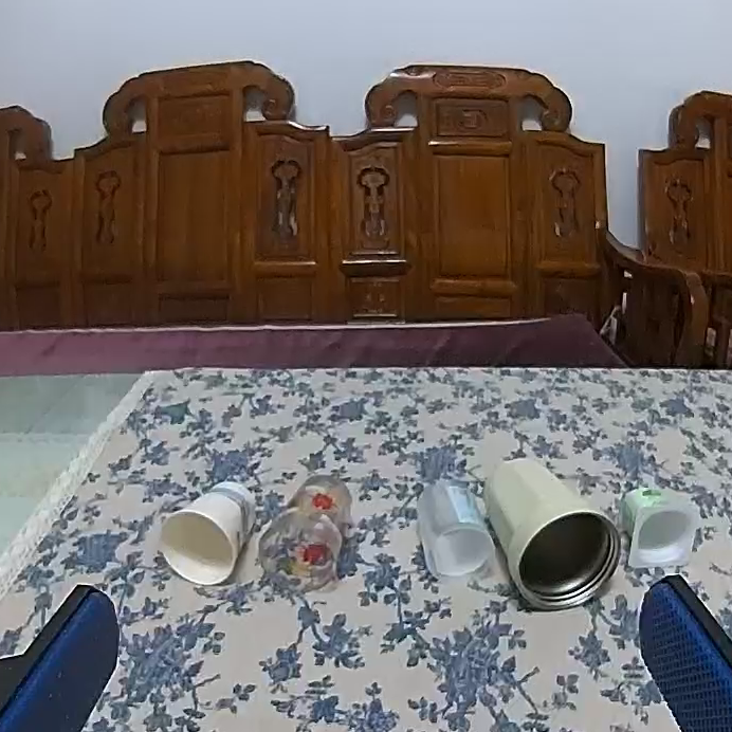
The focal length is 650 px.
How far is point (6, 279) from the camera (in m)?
1.609
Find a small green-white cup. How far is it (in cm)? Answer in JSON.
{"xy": [659, 528], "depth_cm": 53.8}
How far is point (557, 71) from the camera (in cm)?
147.8
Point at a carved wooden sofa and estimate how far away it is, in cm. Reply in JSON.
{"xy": [275, 236], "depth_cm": 157.9}
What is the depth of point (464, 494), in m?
0.565
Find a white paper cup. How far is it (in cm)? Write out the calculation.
Position in the image: (204, 534)
Edge pixels: (169, 512), (245, 547)
Apparent size = √((245 - 169)² + (547 - 512)²) = 84 px
Actual size ≈ 7.0 cm
Depth = focal length · actual size / apparent size = 650 · 7.0 / 84 = 54.2 cm
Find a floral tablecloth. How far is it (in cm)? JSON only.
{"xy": [382, 723], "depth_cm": 39.9}
